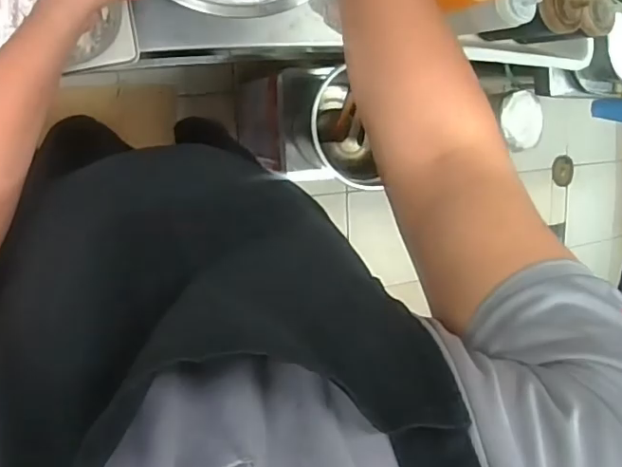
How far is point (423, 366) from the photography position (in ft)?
0.820

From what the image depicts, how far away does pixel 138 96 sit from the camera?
1343mm

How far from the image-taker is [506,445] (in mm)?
214

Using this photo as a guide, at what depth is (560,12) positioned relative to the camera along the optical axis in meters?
0.604

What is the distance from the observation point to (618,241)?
6.871 feet

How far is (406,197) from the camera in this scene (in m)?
0.435

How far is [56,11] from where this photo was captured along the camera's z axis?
0.395m
